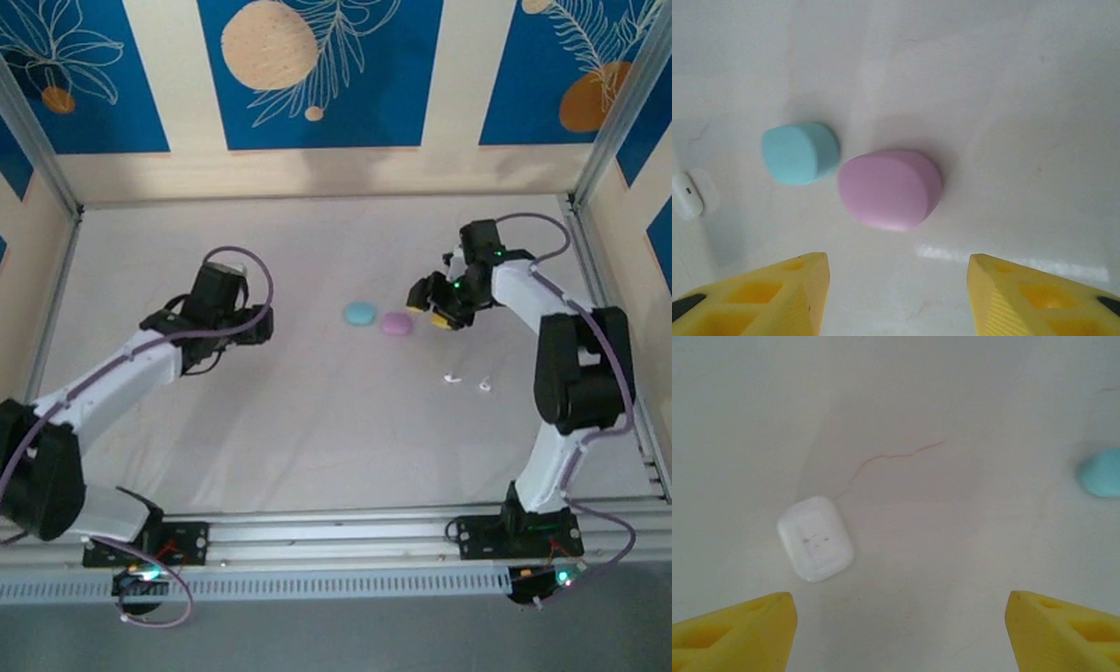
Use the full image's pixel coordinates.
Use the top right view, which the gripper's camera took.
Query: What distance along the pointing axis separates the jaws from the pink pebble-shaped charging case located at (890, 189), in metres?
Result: The forward distance from the fingertips along the gripper's axis to the pink pebble-shaped charging case located at (890, 189) is 0.050 m.
